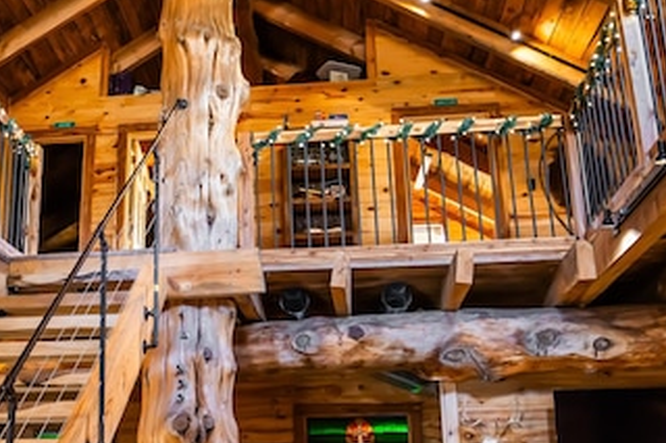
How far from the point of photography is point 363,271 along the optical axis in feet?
16.6

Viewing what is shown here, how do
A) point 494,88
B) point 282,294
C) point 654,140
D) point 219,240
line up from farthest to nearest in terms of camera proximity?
point 494,88 > point 282,294 > point 219,240 > point 654,140

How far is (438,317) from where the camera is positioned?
530 cm

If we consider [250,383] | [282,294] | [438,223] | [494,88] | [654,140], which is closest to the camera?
[654,140]

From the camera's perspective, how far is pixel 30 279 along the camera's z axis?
4678mm

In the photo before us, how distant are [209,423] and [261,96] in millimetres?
4501

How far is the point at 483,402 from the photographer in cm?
567

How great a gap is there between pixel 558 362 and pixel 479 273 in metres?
0.75

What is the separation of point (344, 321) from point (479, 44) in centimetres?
307

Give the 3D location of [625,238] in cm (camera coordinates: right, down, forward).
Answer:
(144, 9, 417)

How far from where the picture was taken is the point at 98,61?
823 centimetres

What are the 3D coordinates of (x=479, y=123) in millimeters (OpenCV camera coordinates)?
(897, -595, 5192)

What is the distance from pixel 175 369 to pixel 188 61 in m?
1.89

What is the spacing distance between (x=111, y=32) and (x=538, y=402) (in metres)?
5.60

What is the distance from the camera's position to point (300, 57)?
29.7 ft

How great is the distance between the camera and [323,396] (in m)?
6.63

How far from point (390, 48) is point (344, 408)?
351cm

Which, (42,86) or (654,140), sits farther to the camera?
(42,86)

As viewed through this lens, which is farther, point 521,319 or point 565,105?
point 565,105

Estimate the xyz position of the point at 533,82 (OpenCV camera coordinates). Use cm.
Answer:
(178, -123, 758)

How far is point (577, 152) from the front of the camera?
5.05 metres

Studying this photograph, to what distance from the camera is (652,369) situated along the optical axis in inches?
226

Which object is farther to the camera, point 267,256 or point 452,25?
point 452,25
